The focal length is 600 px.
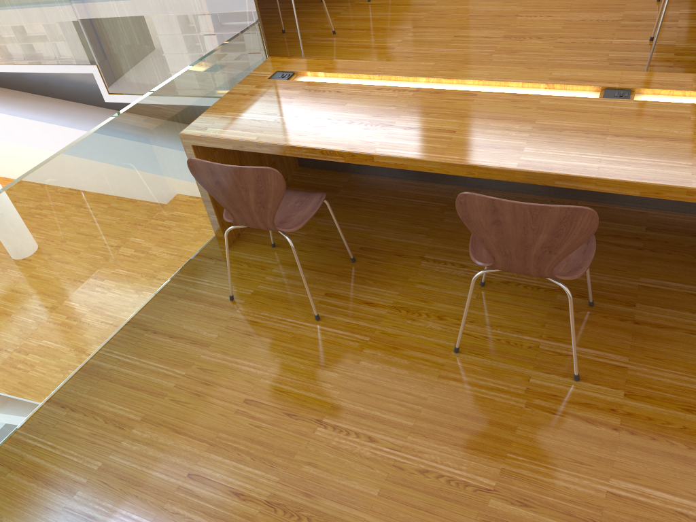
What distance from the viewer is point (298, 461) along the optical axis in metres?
1.92

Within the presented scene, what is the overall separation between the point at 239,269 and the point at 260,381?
0.66 metres

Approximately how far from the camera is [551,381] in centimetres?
201

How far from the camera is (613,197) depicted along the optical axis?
2.64 metres

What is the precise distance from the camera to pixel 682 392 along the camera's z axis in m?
1.91

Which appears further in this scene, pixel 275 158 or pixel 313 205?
pixel 275 158

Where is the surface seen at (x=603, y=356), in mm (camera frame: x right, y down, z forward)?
(872, 326, 2059)

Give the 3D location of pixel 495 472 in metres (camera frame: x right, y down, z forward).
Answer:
(0.44, 0.63, 1.80)

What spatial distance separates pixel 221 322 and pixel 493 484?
1.23 meters

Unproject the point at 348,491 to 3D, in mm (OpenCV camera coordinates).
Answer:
(1, 695, 1816)

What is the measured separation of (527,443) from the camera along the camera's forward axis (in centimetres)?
185

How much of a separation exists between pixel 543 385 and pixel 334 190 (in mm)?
1493

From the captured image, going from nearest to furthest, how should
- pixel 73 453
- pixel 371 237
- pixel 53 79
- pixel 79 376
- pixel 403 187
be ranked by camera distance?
pixel 73 453 < pixel 79 376 < pixel 371 237 < pixel 403 187 < pixel 53 79

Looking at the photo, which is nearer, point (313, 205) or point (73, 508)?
point (73, 508)

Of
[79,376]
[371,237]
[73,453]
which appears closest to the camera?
[73,453]

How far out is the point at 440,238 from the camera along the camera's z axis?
2.66m

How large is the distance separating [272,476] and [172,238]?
1213 mm

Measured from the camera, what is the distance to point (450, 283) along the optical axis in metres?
2.43

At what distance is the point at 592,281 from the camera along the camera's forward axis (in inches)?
91.8

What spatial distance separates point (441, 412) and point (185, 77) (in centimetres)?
169

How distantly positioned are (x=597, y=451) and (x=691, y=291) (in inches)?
32.0

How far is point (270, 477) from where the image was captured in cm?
189

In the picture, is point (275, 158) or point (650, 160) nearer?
point (650, 160)
